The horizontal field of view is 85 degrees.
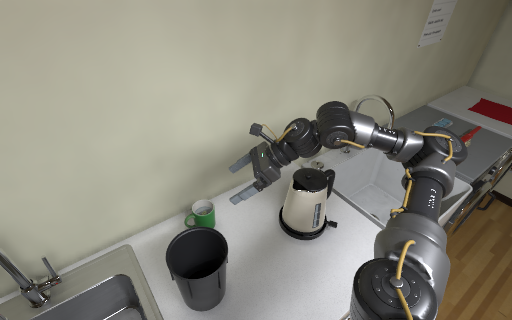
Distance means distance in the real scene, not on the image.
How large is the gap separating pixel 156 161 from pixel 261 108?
426mm

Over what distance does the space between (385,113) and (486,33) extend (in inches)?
44.80

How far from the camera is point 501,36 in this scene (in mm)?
2073

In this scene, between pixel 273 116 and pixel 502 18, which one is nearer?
pixel 273 116

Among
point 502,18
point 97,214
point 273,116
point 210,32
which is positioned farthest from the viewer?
point 502,18

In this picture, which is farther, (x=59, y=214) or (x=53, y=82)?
(x=59, y=214)

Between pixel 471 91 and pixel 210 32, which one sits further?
pixel 471 91

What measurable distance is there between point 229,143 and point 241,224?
0.308m

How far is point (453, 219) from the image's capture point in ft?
5.288

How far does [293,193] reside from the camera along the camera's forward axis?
3.035 feet

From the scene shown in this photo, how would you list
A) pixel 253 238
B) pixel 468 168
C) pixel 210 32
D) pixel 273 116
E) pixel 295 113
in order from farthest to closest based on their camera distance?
pixel 468 168
pixel 295 113
pixel 273 116
pixel 253 238
pixel 210 32

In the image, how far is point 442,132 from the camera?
605mm

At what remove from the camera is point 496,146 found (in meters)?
1.608

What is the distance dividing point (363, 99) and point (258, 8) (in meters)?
0.705

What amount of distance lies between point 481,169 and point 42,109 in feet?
6.055

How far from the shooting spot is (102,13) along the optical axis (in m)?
0.612

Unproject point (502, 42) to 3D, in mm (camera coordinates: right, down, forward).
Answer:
(1845, -880, 2080)

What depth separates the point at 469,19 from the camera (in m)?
1.739

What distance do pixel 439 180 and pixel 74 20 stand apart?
0.809 metres

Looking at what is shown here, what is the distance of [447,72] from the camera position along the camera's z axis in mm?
1968

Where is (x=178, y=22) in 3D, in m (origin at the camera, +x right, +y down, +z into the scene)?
(-0.200, -0.354, 0.716)

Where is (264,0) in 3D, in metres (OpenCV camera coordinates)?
(0.025, -0.476, 0.830)

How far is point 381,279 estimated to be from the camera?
37.6cm
